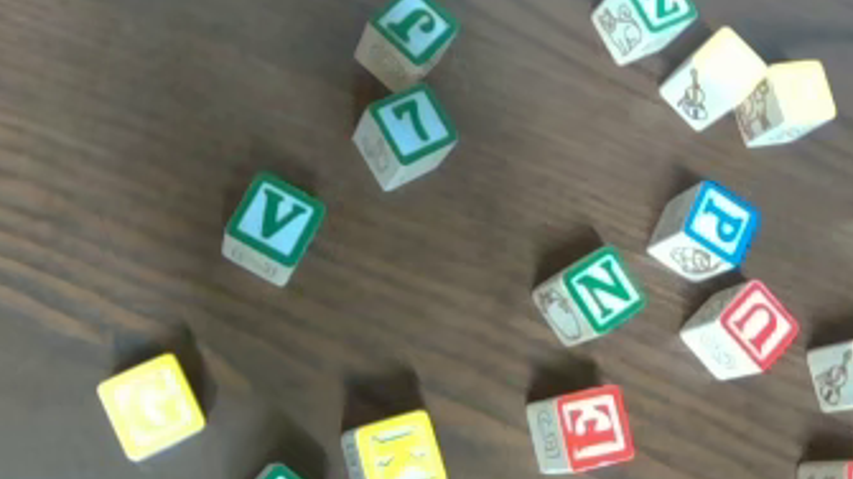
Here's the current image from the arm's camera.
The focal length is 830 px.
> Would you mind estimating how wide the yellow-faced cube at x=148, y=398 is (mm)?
I'd put it at 30 millimetres.
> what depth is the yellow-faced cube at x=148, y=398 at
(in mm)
Its depth is about 300 millimetres.
